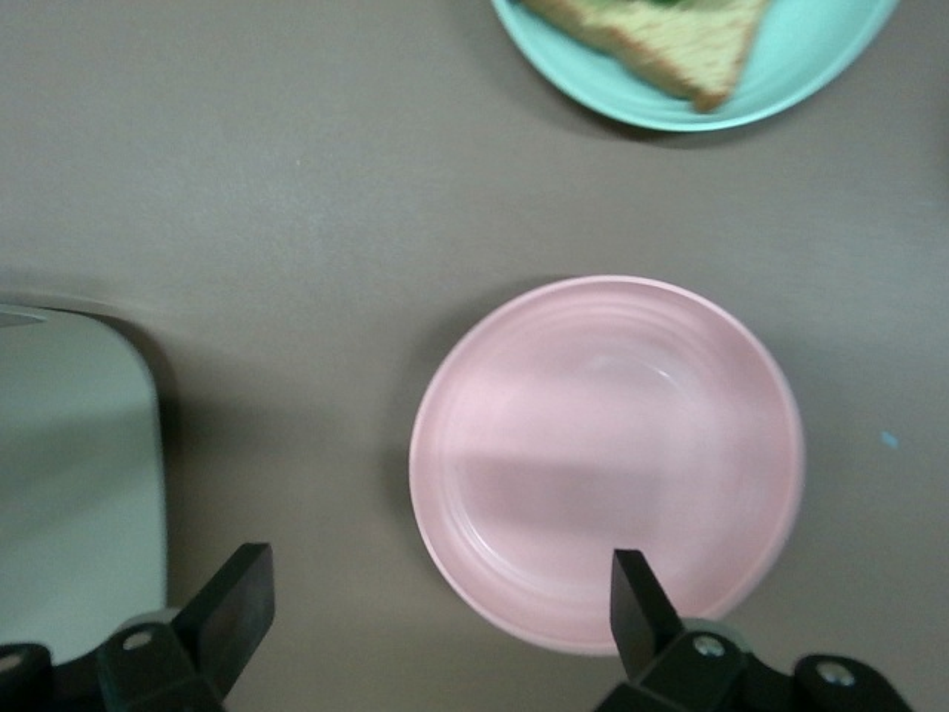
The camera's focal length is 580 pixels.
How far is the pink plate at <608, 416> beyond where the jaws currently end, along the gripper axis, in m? 0.149
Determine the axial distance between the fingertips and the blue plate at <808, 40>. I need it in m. 0.127
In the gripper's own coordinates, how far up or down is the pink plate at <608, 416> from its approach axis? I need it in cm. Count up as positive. 2.0
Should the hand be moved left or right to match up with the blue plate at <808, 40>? right
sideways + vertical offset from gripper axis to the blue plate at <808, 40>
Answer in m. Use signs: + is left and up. (-0.168, 0.206)
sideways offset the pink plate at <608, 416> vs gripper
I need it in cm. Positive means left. -8.0
